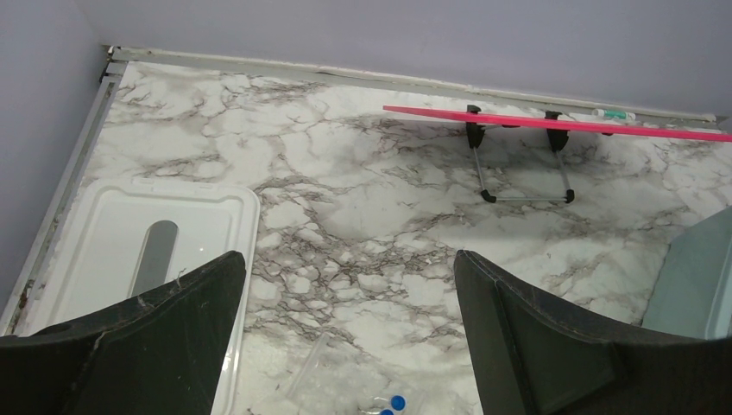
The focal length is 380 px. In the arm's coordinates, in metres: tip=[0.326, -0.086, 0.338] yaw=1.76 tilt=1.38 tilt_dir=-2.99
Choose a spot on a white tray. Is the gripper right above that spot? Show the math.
White tray: at (211, 211)
Where the gripper would land: (313, 363)
Error right in the image ≈ -0.139 m
Error up in the image ≈ 0.176 m
Image right, in the arm's axes = (cos(yaw), sin(yaw)) = (cos(1.76), sin(1.76)) = (-0.188, 0.982)
Image up, in the arm's axes = (-sin(yaw), cos(yaw)) = (-0.982, -0.188)
Move = error right * image right + error up * image up = -0.139 * (-0.188, 0.982) + 0.176 * (-0.982, -0.188) = (-0.147, -0.170) m
New position = tip + move = (0.326, -0.086) + (-0.147, -0.170) = (0.179, -0.256) m
Length of the move = sqrt((-0.147)^2 + (-0.170)^2) = 0.225 m
Lined up (within 0.02 m)? 0.225 >= 0.02, so no
